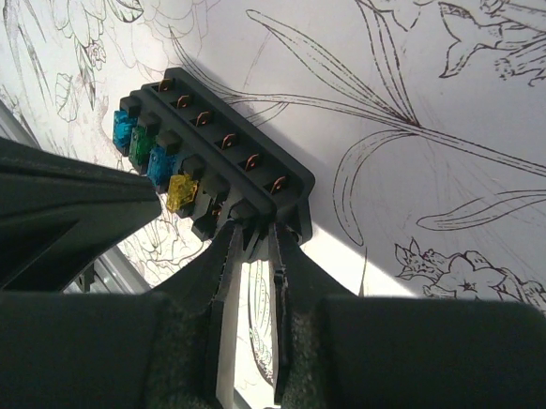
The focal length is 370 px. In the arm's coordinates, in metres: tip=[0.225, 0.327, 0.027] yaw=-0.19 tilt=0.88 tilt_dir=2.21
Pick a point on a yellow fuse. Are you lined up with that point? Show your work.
Yellow fuse: at (183, 188)
Going straight down, the gripper lands at: (285, 212)
Gap right in the image ≈ -0.025 m
Gap up in the image ≈ 0.015 m
Image right, in the arm's axes = (cos(yaw), sin(yaw)) = (cos(-0.19), sin(-0.19)) = (0.982, -0.189)
Image up, in the arm's axes = (-sin(yaw), cos(yaw)) = (0.189, 0.982)
Move = gap right × image right + gap up × image up = -0.025 × (0.982, -0.189) + 0.015 × (0.189, 0.982) = (-0.022, 0.019) m
Goal = tip + move = (0.225, 0.327) + (-0.022, 0.019) = (0.203, 0.346) m
Length of the move = √((-0.022)² + 0.019²) = 0.029 m
Lined up (within 0.02 m)? 0.029 ≥ 0.02, so no
